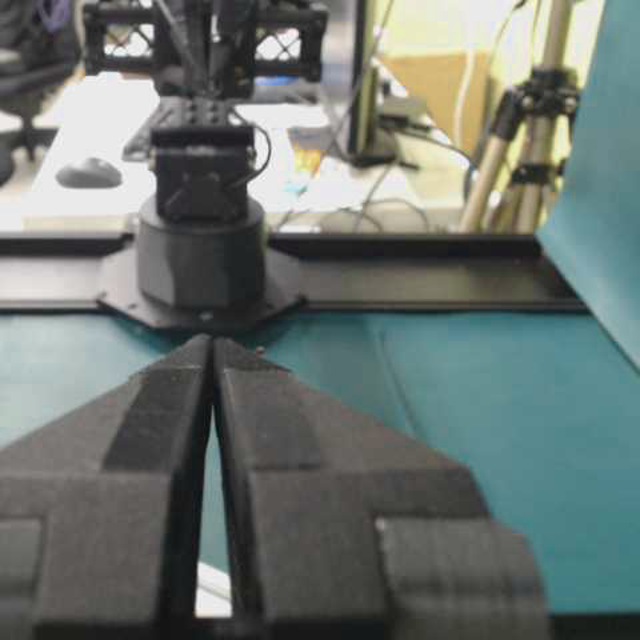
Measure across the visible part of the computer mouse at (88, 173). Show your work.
Actual size ≈ 10.2 cm
Edges: (58, 173), (120, 173)
Apparent size = 120 − 58 = 62 px
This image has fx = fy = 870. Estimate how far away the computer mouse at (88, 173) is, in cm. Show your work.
Depth = focal length × actual size / apparent size = 870 × 10.2 / 62 = 143.1 cm
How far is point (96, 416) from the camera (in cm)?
10.4
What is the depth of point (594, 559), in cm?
54.6
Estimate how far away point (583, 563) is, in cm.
54.4
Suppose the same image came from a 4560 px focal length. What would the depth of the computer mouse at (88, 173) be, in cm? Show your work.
Depth = focal length × actual size / apparent size = 4560 × 10.2 / 62 = 750.2 cm
